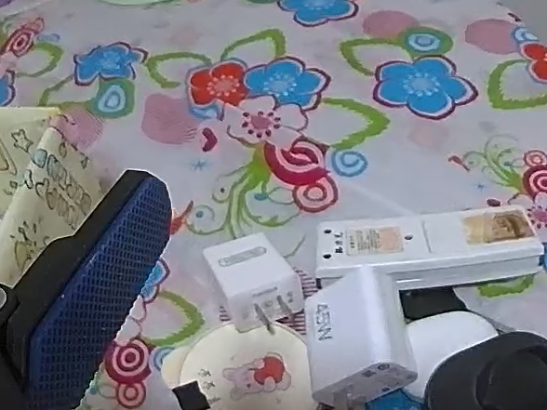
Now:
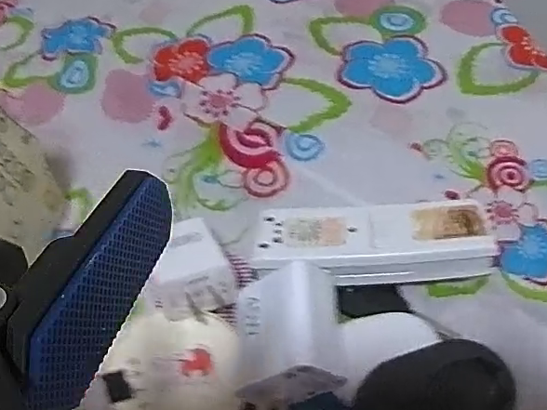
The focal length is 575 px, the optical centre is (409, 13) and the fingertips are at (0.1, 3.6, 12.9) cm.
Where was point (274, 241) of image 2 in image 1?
[336, 251]
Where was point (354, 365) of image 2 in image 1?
[422, 362]
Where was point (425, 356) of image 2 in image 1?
[486, 349]
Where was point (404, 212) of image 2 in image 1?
[454, 219]
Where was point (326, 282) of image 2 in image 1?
[391, 286]
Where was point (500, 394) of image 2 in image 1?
out of view
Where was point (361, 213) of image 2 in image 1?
[413, 222]
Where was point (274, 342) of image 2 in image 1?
[348, 345]
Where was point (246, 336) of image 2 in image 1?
[319, 341]
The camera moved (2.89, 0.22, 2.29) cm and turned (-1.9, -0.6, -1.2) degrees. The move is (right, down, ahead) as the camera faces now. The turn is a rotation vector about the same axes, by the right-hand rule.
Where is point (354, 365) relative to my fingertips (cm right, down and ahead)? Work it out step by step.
Same point in image 1: (422, 362)
Lens distortion: too large to triangulate
Depth by eye ≈ 21.5 cm
Right of the camera ≈ -2.4 cm
Down from the camera ≈ 15.3 cm
Offset = (right, down, depth) - fingertips = (-2.4, 15.3, 21.5) - (0.1, 3.6, 12.9) = (-2.5, 11.7, 8.6) cm
Would the fingertips close on that exact spot? no
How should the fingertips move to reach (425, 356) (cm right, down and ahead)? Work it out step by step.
Same point in image 1: (486, 349)
Lens distortion: too large to triangulate
Depth by eye ≈ 21.5 cm
Right of the camera ≈ 0.7 cm
Down from the camera ≈ 14.7 cm
Offset = (right, down, depth) - fingertips = (0.7, 14.7, 21.5) - (0.1, 3.6, 12.9) = (0.6, 11.1, 8.6) cm
Would the fingertips close on that exact spot? no
